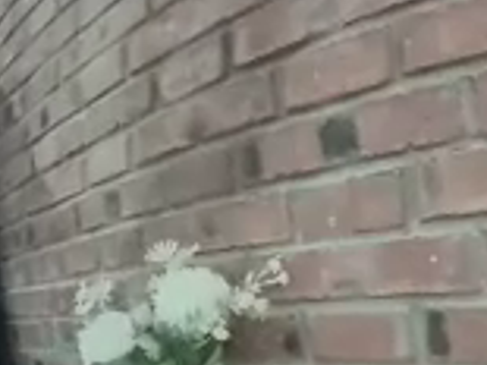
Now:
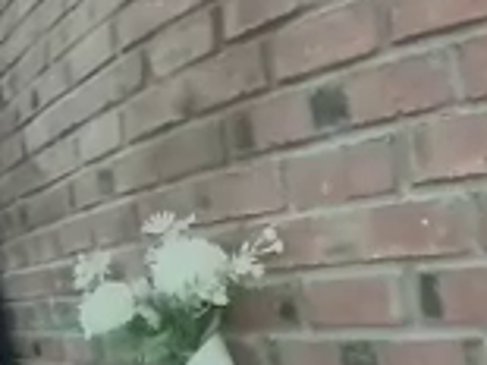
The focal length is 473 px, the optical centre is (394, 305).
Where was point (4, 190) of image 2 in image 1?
[12, 207]
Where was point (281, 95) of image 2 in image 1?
[289, 124]
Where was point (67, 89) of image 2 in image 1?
[76, 109]
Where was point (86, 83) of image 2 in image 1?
[95, 104]
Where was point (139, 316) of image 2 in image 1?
[139, 347]
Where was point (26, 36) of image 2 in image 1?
[38, 54]
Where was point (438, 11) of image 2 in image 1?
[451, 42]
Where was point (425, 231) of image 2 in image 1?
[434, 268]
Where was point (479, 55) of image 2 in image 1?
out of view
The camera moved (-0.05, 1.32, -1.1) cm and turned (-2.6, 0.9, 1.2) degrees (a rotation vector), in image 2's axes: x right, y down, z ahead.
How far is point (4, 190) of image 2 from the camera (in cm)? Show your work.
Match in image 1: (12, 207)
Lens distortion: too large to triangulate
Depth ~ 71.2 cm
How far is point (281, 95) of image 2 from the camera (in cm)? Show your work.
Match in image 1: (289, 124)
Lens distortion: too large to triangulate
Depth ~ 41.2 cm
